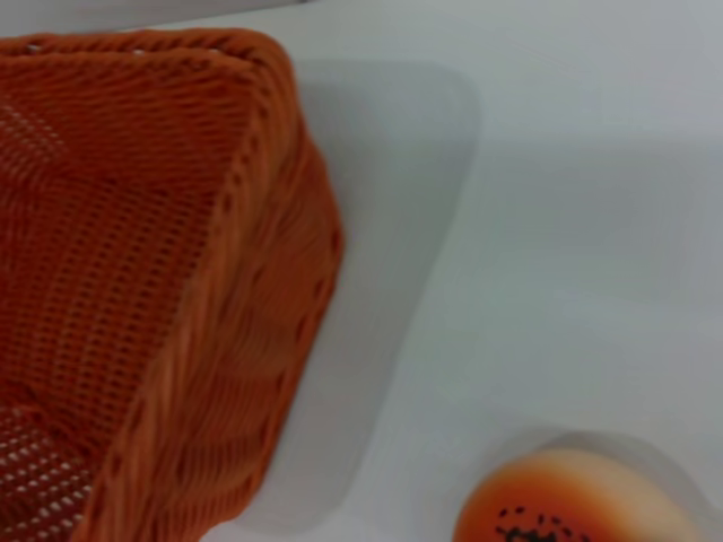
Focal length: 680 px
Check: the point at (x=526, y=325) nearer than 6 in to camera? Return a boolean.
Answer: false
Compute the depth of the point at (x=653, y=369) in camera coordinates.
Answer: roughly 11.0 in
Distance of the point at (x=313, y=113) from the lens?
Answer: roughly 15.1 in
